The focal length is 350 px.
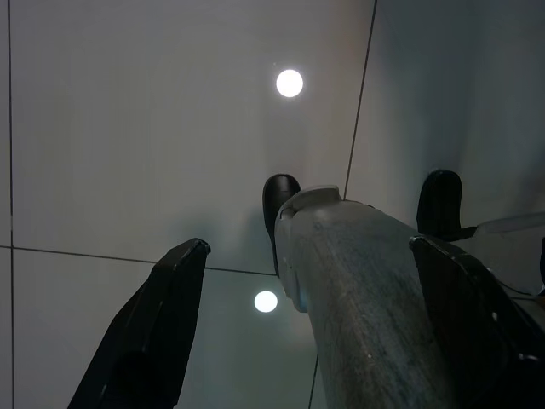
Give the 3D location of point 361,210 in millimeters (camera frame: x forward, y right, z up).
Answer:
(225, 55, -4)

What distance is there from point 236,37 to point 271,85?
9.2 centimetres

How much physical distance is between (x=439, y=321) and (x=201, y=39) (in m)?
0.563

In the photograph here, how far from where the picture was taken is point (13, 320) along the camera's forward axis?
23.64 inches

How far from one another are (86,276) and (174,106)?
334 mm

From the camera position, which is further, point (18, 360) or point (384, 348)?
point (18, 360)

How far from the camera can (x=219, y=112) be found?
0.567 meters

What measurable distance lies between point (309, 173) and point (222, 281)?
0.245 m

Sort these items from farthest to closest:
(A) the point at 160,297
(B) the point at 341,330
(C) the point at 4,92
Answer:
(C) the point at 4,92, (B) the point at 341,330, (A) the point at 160,297

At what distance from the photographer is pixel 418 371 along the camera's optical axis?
9.3cm

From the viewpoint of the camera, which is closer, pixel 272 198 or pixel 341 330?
pixel 341 330

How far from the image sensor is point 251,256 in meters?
0.612

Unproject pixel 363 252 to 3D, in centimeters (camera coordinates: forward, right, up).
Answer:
(14.4, 3.6, -2.0)

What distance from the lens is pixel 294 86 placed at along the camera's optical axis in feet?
1.866

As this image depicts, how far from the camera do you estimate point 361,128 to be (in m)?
0.584

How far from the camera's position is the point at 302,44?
55.8 cm

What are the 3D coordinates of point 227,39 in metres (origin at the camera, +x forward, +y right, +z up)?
(0.549, -0.077, 0.261)

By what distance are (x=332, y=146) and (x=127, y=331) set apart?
21.60 inches

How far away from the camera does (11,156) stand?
56.9 centimetres

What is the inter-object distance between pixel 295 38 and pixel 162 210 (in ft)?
1.170

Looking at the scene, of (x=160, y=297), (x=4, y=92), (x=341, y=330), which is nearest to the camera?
(x=160, y=297)

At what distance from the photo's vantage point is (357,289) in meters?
0.123
